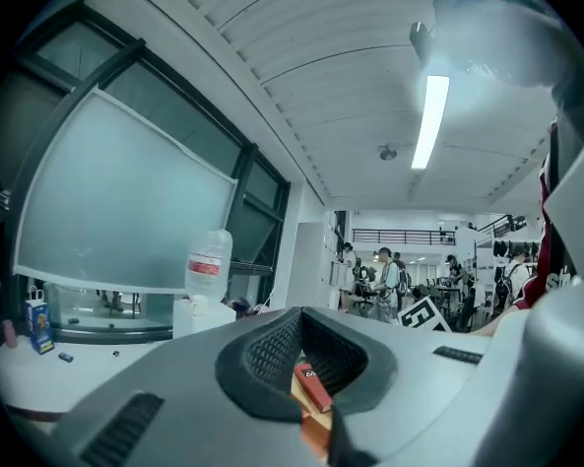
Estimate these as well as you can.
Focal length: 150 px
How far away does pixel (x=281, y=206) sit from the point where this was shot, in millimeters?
2453 millimeters

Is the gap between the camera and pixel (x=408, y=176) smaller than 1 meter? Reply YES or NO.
NO

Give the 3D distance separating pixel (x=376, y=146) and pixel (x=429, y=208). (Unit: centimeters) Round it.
187 centimeters

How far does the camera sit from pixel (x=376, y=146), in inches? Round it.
68 inches

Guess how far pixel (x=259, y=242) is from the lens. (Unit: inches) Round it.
88 inches

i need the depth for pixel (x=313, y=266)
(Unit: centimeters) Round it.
193 centimeters

